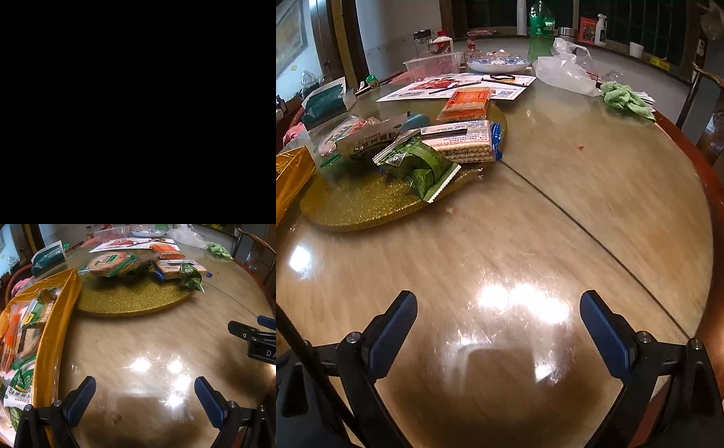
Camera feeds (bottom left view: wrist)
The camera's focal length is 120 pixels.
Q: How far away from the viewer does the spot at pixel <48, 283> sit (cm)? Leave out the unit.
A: 18.5
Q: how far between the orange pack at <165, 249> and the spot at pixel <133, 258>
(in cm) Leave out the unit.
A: 14.0
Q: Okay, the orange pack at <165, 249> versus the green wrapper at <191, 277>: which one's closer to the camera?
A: green wrapper
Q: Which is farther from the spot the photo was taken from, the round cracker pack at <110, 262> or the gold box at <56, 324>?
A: round cracker pack
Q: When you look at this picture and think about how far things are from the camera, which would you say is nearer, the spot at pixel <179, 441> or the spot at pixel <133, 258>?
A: spot at pixel <179, 441>
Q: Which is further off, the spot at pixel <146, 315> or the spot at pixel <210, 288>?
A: spot at pixel <210, 288>
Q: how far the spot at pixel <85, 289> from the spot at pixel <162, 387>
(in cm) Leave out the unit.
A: 22.2
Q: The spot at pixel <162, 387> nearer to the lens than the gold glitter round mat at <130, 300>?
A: yes
